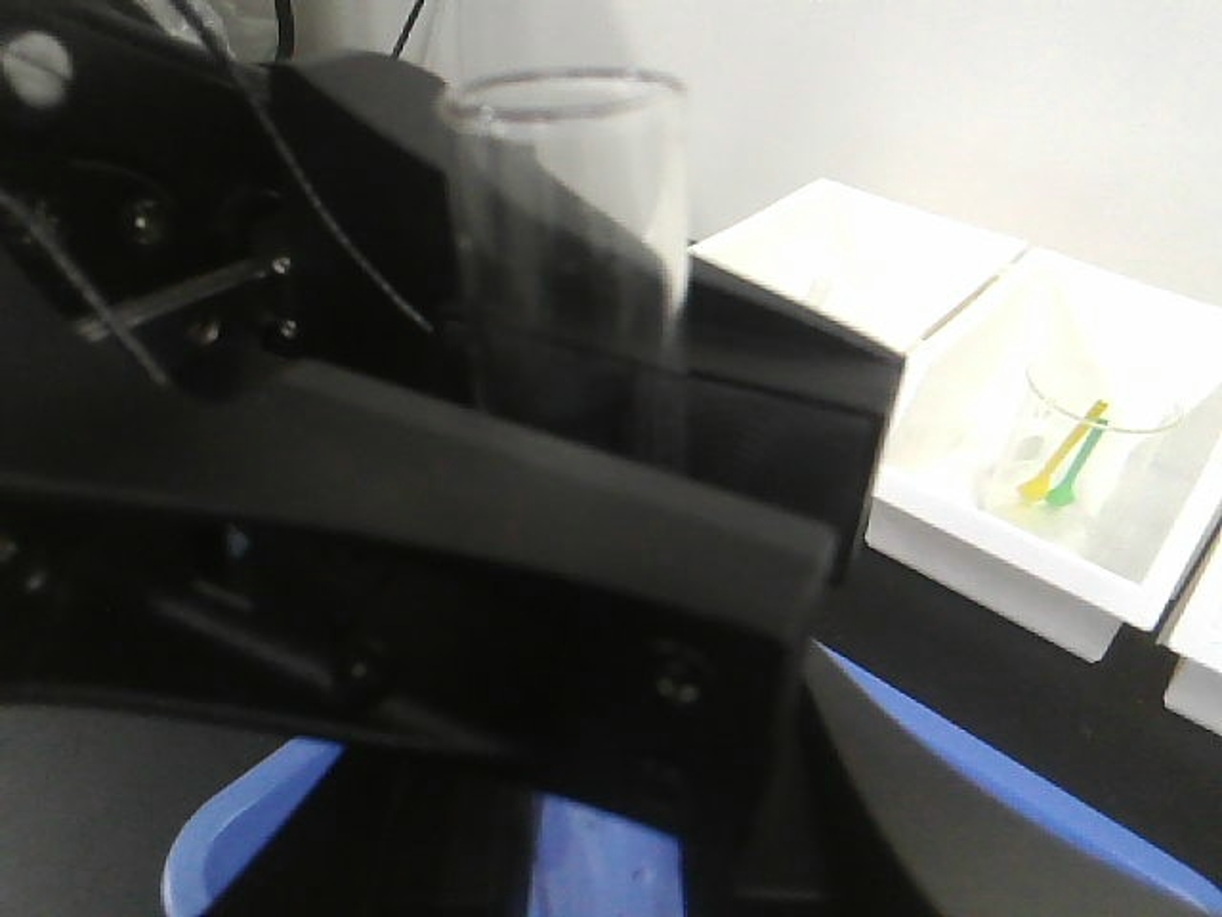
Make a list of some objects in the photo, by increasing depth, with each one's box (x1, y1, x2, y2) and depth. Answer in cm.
1. clear plastic cup: [441, 69, 689, 453]; 8.7 cm
2. clear plastic cup: [981, 353, 1182, 552]; 48.5 cm
3. yellow plastic spoon: [1018, 399, 1109, 504]; 55.0 cm
4. green plastic spoon: [1044, 420, 1107, 508]; 55.0 cm
5. white box: [693, 181, 1222, 661]; 66.5 cm

